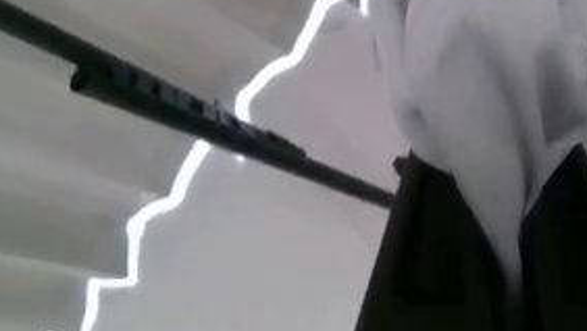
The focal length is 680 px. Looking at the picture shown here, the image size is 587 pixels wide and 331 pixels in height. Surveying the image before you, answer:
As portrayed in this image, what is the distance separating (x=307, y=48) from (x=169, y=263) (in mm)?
549

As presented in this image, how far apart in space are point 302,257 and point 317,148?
0.215 metres

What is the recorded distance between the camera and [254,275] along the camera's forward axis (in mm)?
1397

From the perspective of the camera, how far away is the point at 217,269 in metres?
1.464

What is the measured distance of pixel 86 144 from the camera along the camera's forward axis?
55.86 inches

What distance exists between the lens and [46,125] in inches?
53.20

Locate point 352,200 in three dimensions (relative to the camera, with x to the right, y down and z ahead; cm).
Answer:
(11.6, 6.6, 128.7)

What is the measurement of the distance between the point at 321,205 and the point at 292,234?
0.084 metres

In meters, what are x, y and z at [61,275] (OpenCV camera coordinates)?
(-0.474, 0.228, 1.564)

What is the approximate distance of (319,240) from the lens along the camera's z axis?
1319 millimetres

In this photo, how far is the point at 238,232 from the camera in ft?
4.772

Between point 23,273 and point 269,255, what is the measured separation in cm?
50.7

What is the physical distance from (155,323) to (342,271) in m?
0.480

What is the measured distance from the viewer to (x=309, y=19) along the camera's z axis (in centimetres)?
146.1

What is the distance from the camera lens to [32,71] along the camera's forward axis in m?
1.241

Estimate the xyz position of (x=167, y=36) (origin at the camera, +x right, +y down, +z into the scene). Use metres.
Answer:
(-0.234, -0.250, 1.355)

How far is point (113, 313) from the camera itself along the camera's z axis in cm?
162.1
